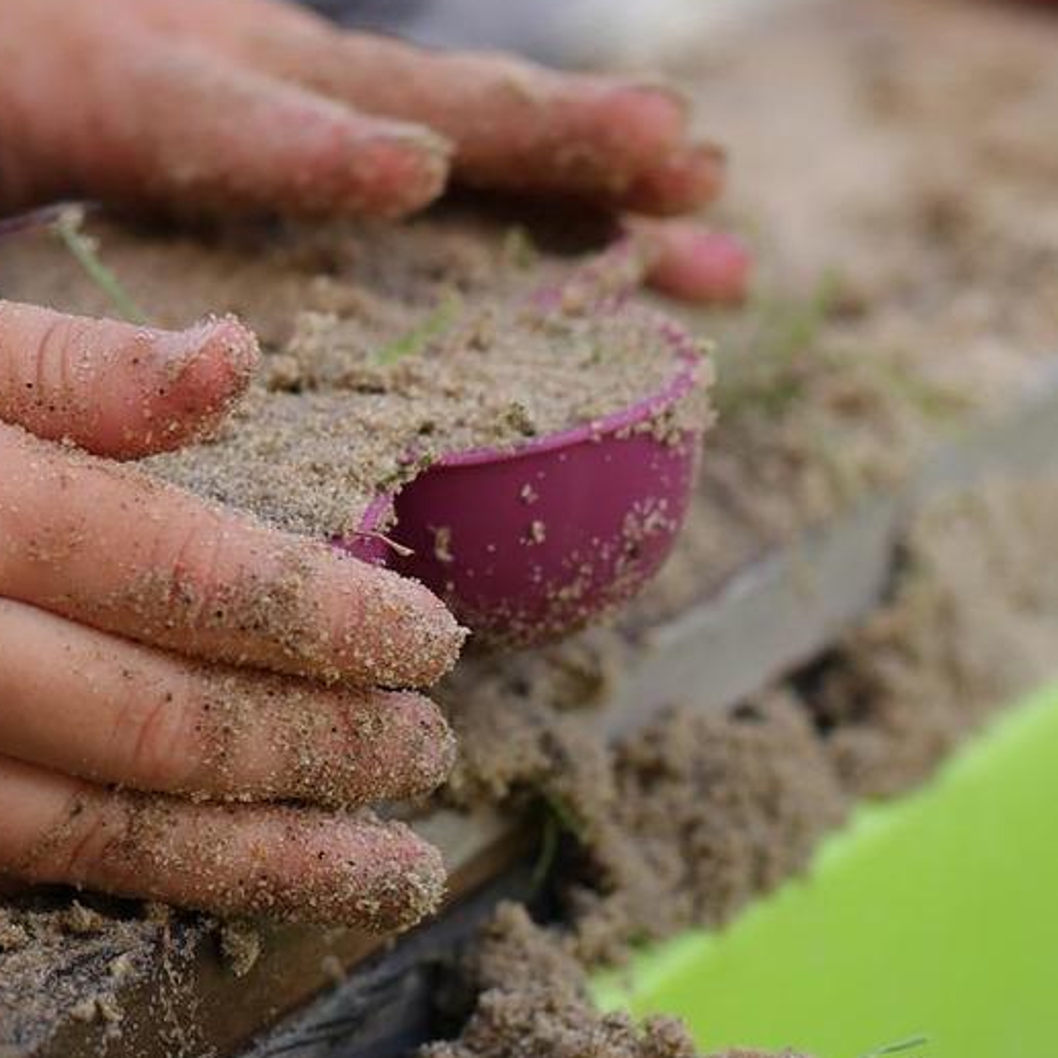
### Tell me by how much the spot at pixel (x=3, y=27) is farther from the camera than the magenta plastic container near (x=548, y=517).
From the viewpoint, the spot at pixel (x=3, y=27) is farther than the magenta plastic container near (x=548, y=517) by approximately 9.2 centimeters.

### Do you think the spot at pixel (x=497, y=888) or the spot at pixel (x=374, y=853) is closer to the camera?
Of the two, the spot at pixel (x=497, y=888) and the spot at pixel (x=374, y=853), the one nearest the camera is the spot at pixel (x=374, y=853).

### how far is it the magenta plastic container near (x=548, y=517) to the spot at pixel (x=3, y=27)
Between the magenta plastic container near (x=548, y=517) and the spot at pixel (x=3, y=27), the distance is 13.1 centimeters.

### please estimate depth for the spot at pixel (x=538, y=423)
The camera is separated from the spot at pixel (x=538, y=423) by 43.9 centimeters.

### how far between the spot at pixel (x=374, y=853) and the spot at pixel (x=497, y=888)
A straight line from the spot at pixel (x=374, y=853) to the spot at pixel (x=497, y=888) would be 6.9 centimeters long.

